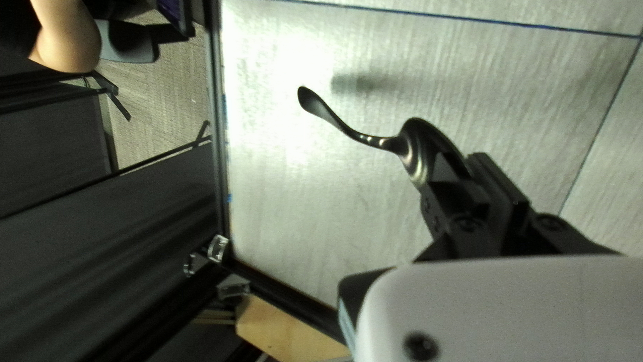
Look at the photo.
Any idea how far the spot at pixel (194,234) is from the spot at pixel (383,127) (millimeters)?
They're about 993 mm apart.
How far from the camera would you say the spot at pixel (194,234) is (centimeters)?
115.1 cm, roughly.
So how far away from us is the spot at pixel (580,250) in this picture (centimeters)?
Somewhere near 10.8 cm.
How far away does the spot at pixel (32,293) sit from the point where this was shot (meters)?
0.885 m or so.
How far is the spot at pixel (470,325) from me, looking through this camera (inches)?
2.8 in or so.
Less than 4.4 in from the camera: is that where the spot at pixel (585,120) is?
No.
